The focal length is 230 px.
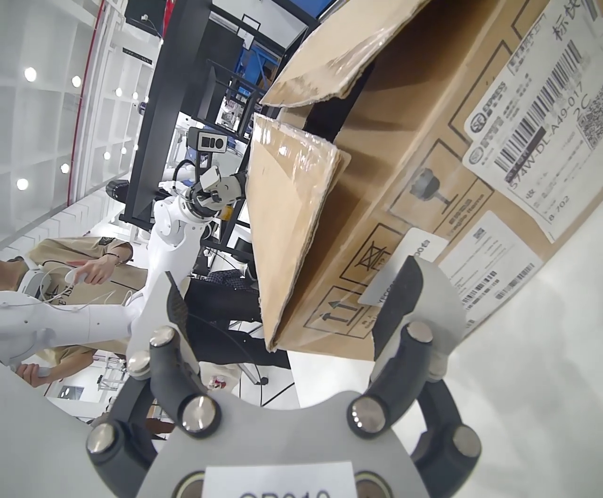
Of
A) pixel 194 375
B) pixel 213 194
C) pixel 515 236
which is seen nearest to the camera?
pixel 194 375

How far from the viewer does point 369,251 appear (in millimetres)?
110

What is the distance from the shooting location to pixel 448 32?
83 millimetres

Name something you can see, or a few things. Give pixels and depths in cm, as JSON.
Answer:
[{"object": "labelled box", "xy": [413, 155], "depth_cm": 8.8}]

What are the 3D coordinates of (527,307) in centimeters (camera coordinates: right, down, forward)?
(17.2, 4.1, 15.7)

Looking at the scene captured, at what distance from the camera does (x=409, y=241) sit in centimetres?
11.2

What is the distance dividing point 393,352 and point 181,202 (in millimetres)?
460

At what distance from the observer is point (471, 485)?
15.2cm

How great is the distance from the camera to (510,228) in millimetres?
122

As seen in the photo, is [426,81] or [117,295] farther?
[117,295]

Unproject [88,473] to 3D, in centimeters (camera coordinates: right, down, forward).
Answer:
(-31.9, 34.3, 31.7)

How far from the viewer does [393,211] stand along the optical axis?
10.1 cm

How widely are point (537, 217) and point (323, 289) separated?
0.133 meters

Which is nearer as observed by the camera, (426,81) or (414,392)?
(414,392)

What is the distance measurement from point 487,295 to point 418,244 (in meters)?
0.093

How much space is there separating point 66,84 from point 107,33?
1.102 metres

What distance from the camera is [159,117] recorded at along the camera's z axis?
26.36 inches

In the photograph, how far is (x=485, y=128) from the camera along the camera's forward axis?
0.087 meters
